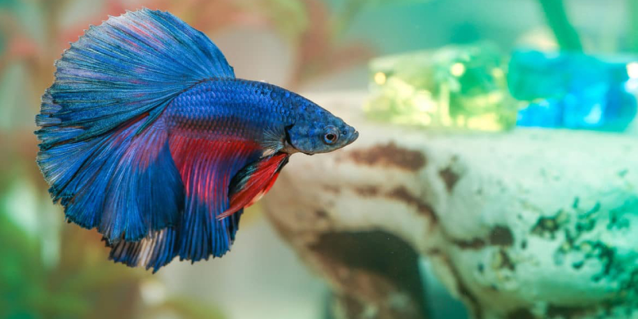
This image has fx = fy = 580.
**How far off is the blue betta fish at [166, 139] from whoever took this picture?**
4.5 in

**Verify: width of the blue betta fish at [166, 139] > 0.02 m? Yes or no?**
Yes

